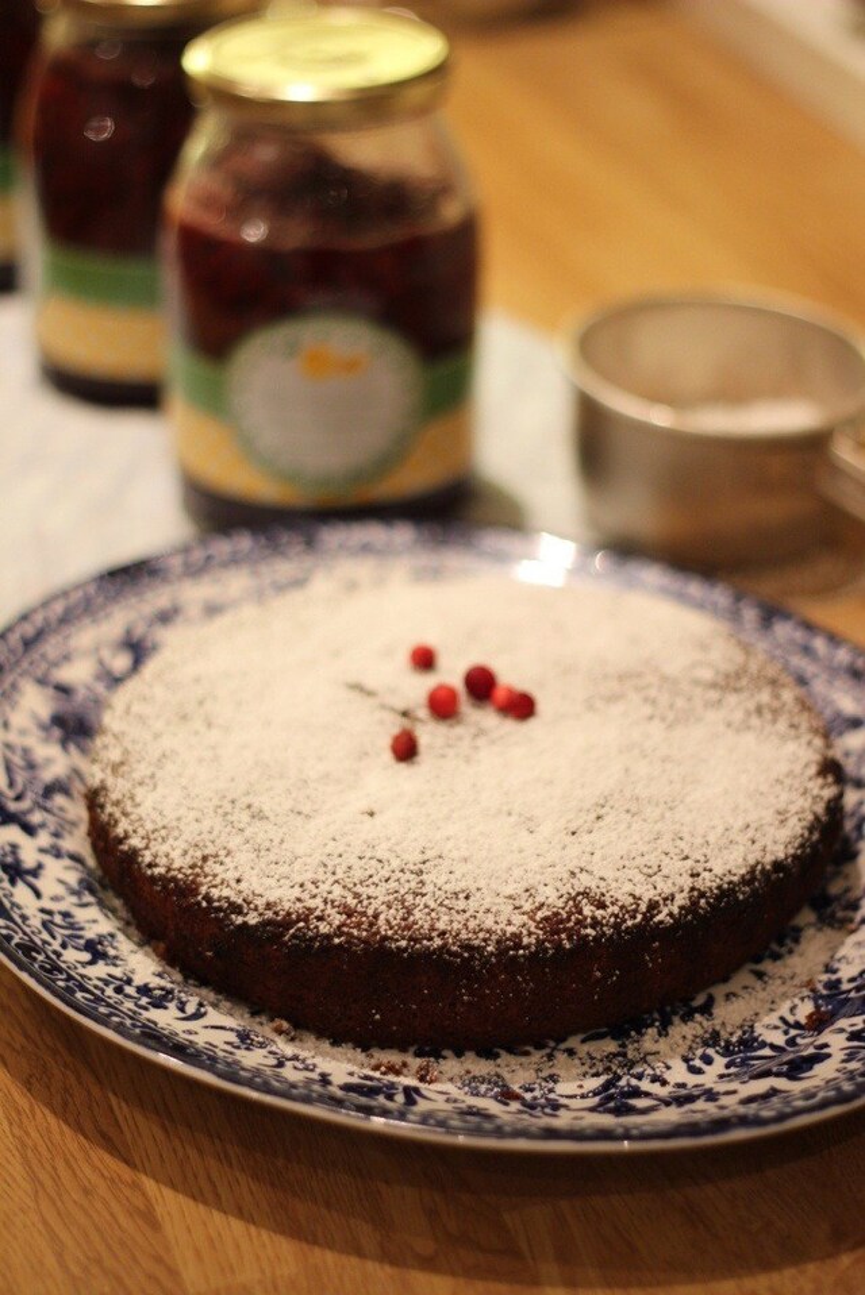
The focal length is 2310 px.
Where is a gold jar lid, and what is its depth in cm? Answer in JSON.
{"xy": [320, 66], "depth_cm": 74.4}
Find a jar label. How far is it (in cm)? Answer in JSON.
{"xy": [323, 415], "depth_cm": 76.9}
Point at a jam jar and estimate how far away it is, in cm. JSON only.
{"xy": [318, 270], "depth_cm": 74.5}
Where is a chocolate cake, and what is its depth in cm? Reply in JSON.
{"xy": [472, 817], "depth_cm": 61.1}
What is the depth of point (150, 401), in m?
0.906
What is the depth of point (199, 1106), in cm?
59.6
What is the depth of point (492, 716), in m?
0.647
